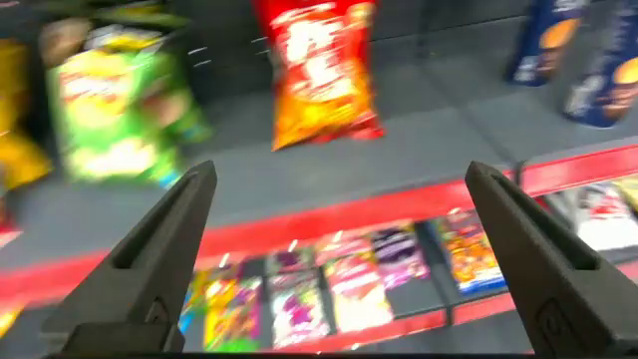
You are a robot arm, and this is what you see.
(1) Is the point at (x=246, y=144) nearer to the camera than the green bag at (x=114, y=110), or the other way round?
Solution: green bag at (x=114, y=110)
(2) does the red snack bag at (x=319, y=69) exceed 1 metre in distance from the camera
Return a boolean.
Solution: False
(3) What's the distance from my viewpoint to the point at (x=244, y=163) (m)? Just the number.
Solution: 0.45
